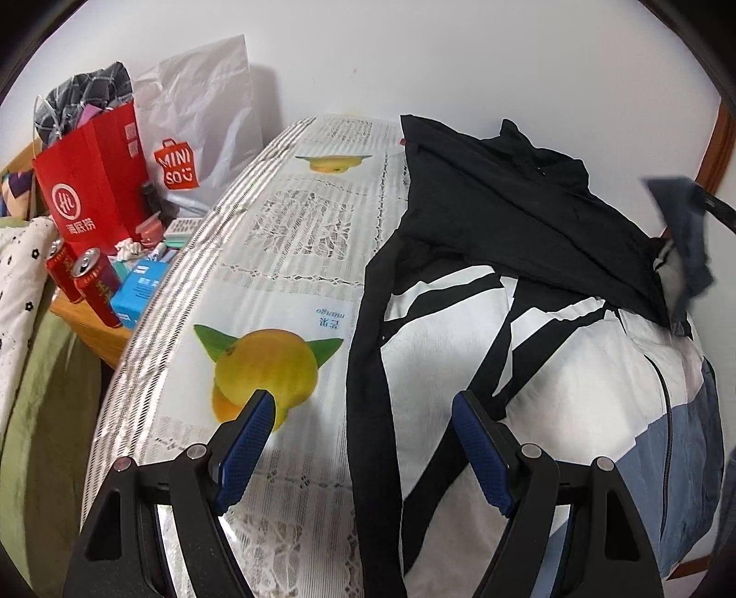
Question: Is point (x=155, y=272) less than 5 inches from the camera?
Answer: Nope.

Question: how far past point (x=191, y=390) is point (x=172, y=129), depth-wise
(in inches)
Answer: Roughly 6.2 inches.

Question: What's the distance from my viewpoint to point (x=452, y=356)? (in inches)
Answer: Close to 5.2 inches.

